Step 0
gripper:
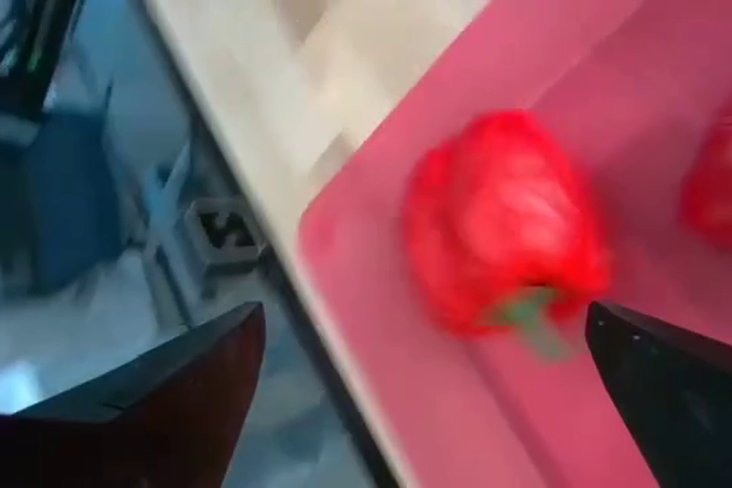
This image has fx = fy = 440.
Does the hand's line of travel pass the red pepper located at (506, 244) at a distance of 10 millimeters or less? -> no
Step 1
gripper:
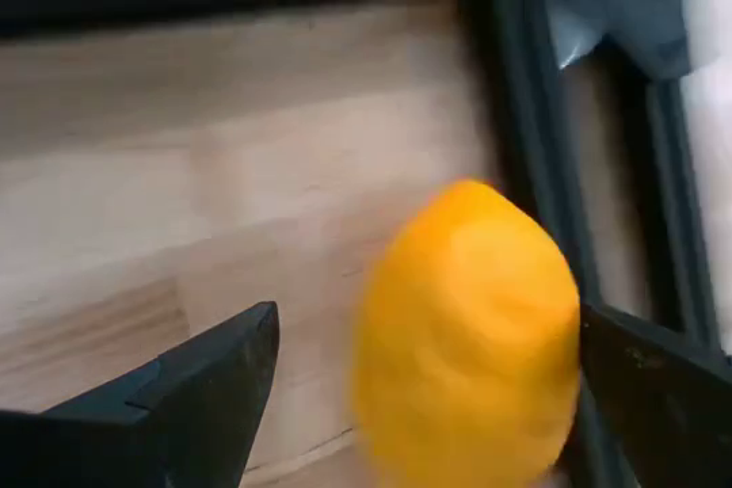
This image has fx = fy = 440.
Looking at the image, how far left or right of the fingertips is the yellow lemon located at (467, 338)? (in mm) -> 5 millimeters to the right
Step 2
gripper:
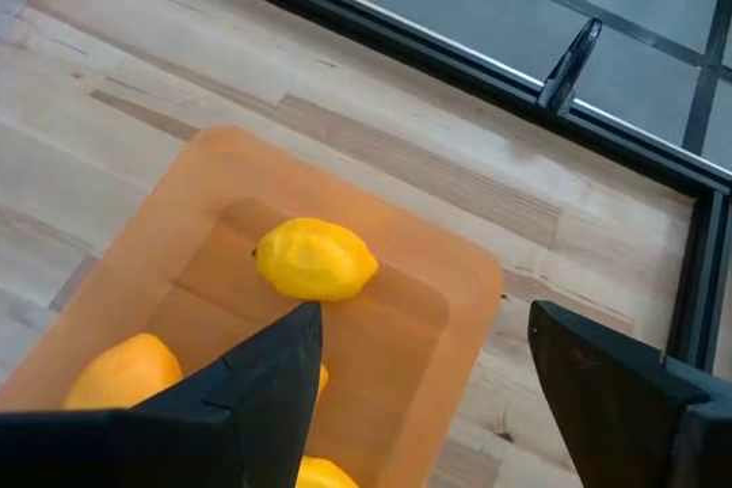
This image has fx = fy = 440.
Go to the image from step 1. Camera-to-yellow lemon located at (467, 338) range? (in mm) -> 93 millimeters
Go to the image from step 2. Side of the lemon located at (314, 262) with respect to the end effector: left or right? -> left
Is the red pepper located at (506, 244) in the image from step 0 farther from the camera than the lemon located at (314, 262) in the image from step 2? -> no
